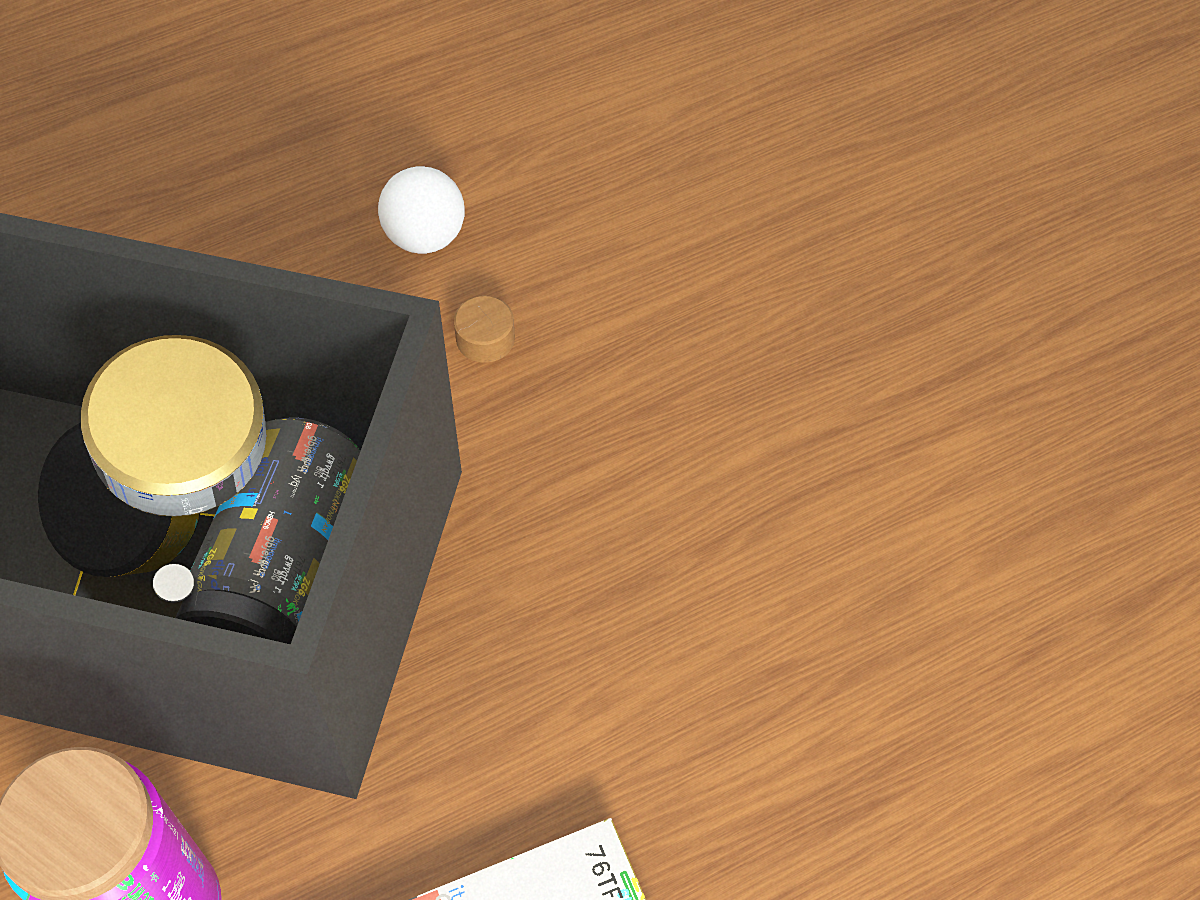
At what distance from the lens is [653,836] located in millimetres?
813

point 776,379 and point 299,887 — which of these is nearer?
point 299,887

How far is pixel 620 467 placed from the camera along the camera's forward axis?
92.2cm

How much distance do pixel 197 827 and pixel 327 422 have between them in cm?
22.7

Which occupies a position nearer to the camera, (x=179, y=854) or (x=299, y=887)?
(x=179, y=854)

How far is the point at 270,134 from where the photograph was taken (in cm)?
104.7

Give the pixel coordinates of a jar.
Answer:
(96, 834)

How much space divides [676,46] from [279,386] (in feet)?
1.326

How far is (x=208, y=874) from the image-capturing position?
765 millimetres

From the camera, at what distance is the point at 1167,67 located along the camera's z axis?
108.5 cm

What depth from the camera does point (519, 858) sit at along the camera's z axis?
78.2 centimetres

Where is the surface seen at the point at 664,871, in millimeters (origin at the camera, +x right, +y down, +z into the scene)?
(33, 214, 804)

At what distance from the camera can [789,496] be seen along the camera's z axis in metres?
0.914

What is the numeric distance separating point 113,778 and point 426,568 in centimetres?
24.6

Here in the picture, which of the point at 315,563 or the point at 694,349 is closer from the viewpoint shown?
the point at 315,563

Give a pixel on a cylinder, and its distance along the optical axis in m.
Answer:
[484,329], 0.944 m

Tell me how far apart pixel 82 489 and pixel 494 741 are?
0.256 m

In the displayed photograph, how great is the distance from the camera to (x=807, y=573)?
88.9 centimetres

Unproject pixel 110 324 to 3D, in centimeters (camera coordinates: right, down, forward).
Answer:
(-26.1, -6.7, 84.5)
